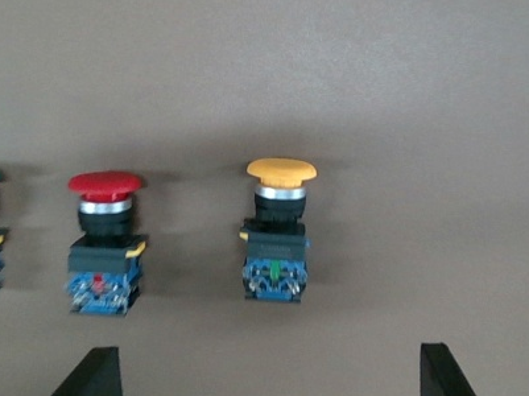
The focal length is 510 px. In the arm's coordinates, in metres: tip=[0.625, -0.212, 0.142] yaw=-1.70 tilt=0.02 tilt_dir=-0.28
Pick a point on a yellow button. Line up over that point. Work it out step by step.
Yellow button: pixel (280, 226)
Spot straight below the gripper: (282, 251)
Error right in the picture ≈ -0.001 m
Error up in the picture ≈ 0.013 m
Picture right, in the arm's axes = (cos(yaw), sin(yaw)) = (cos(-1.70), sin(-1.70)) = (-0.129, -0.992)
Picture up, in the arm's axes = (-sin(yaw), cos(yaw)) = (0.992, -0.129)
Move = error right × picture right + error up × picture up = -0.001 × (-0.129, -0.992) + 0.013 × (0.992, -0.129) = (0.013, -0.001) m
Goal = tip + move = (0.625, -0.212) + (0.013, -0.001) = (0.638, -0.213) m
Distance to move = √(0.013² + (-0.001)²) = 0.013 m
Lined up before the move (within 0.02 m)? 0.013 < 0.02, so yes
